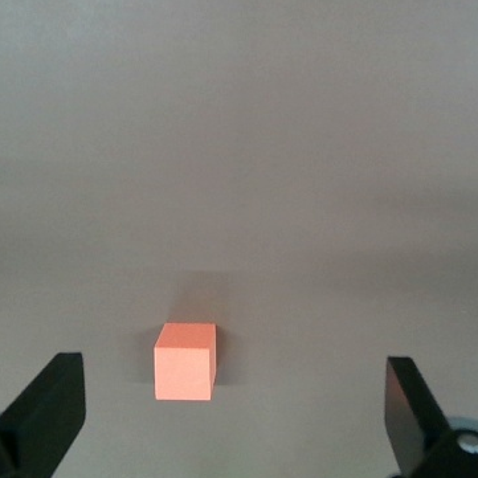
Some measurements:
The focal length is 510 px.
[request] What's the orange block @ column 186, row 346's width (millimetres)? No need to be exact. Number only.
[reply] 64
